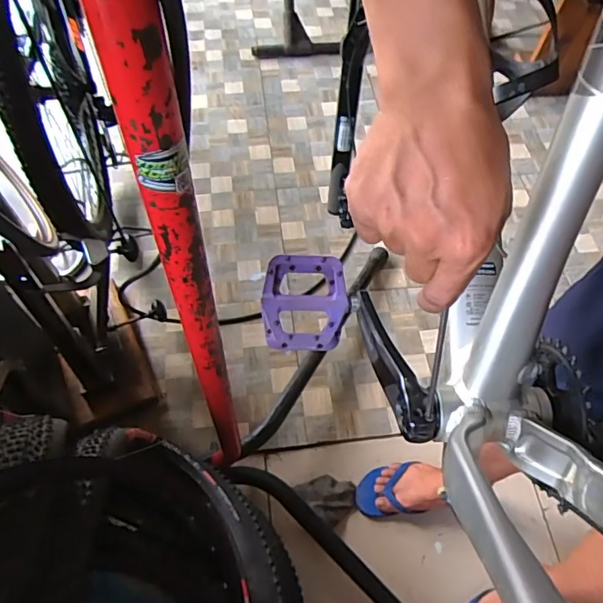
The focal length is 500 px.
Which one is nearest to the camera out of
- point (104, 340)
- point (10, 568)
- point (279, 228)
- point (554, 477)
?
point (554, 477)

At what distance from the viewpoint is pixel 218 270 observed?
1393 mm

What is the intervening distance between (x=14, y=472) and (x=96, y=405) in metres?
0.676

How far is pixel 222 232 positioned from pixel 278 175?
0.285 m

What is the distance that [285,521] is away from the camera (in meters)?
1.062

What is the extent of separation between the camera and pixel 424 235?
27.8cm

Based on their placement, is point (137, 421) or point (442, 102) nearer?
point (442, 102)

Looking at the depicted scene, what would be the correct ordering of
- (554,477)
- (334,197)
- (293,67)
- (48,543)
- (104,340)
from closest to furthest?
1. (554,477)
2. (48,543)
3. (334,197)
4. (104,340)
5. (293,67)

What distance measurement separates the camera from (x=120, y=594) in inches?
24.73

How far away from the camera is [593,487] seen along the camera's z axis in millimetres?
332

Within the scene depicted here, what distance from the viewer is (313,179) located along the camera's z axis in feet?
5.178

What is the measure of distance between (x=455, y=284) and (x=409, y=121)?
0.322 feet

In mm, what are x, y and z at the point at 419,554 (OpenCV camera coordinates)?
(248, 531, 1042)

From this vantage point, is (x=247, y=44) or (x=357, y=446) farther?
(x=247, y=44)

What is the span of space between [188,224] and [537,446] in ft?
1.054

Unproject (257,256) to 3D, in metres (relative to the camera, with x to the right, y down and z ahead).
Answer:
(-0.126, -0.130, 1.431)

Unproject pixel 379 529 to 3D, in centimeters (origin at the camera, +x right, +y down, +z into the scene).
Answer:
(16.7, 48.9, 106.4)

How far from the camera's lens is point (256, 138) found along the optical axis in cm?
168.1

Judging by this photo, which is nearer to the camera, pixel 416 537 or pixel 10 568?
pixel 10 568

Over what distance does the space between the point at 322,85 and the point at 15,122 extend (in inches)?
49.44

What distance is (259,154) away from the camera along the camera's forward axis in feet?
5.399

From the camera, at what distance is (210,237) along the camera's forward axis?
4.780 ft

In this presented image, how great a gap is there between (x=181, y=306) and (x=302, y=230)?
1.015 meters
